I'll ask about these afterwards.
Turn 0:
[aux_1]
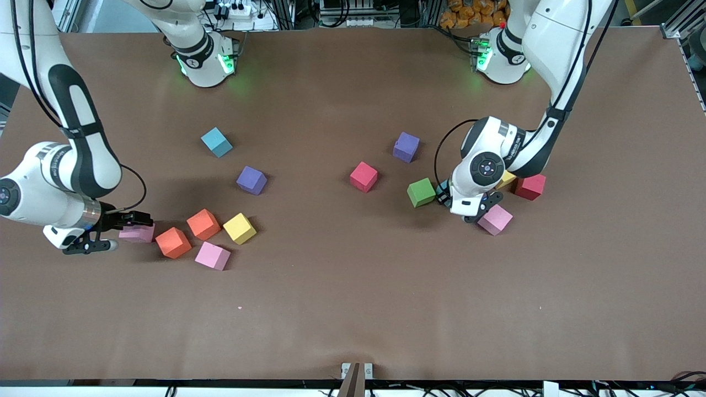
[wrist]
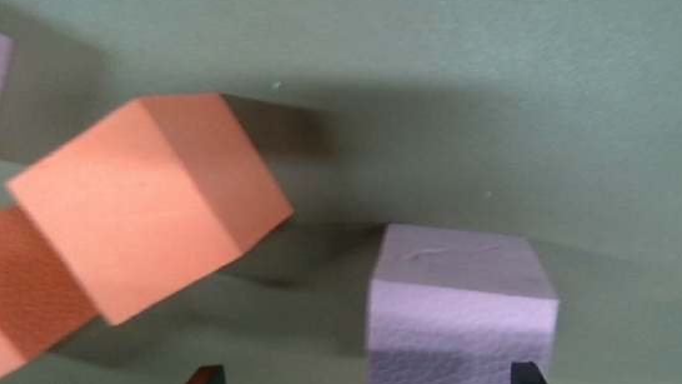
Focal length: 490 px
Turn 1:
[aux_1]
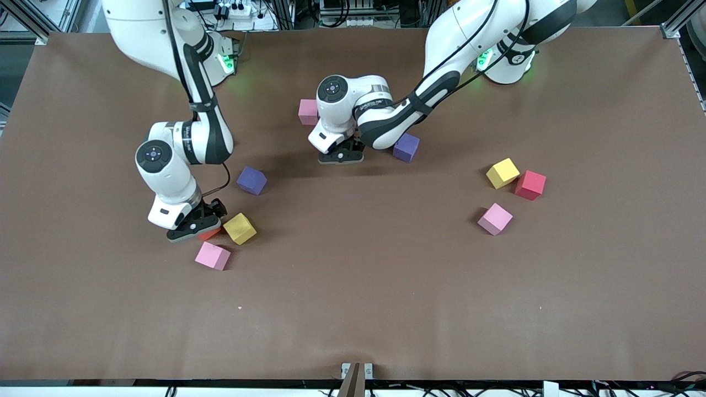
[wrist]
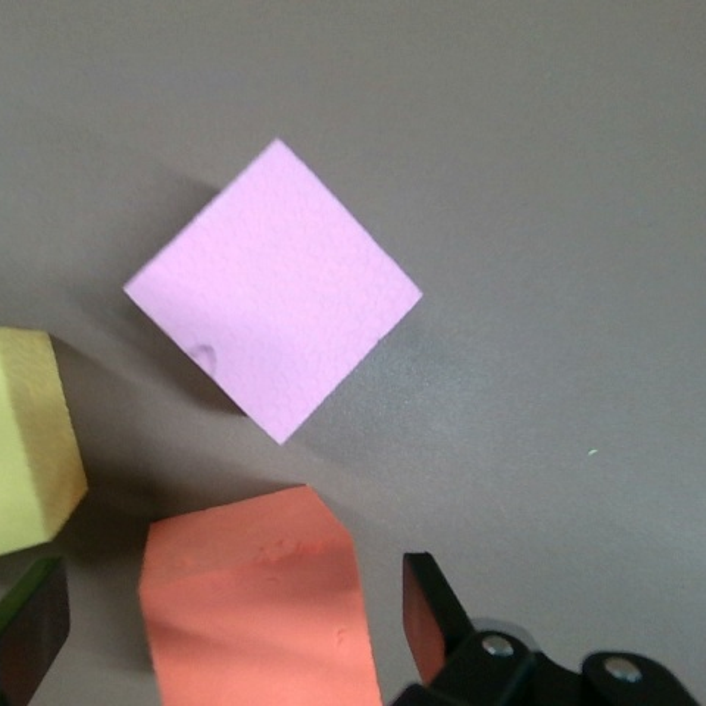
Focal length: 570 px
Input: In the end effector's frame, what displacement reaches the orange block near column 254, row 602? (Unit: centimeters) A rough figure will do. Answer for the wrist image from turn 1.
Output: right: 1, down: 1 and back: 0
